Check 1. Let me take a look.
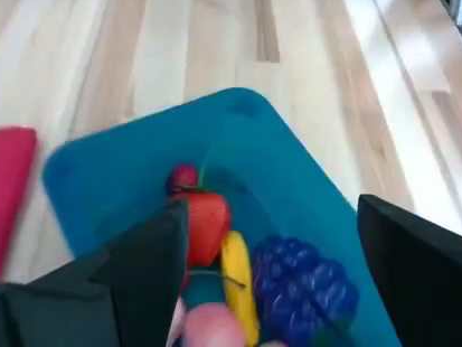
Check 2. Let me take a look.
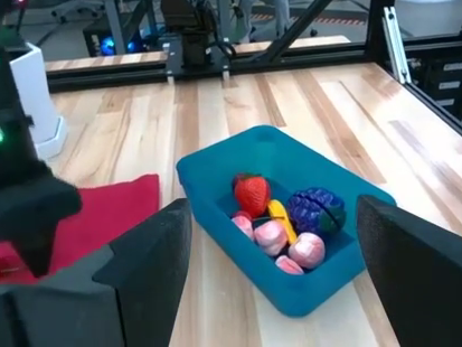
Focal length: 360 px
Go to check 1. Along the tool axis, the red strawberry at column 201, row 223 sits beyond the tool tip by 7.6 cm.
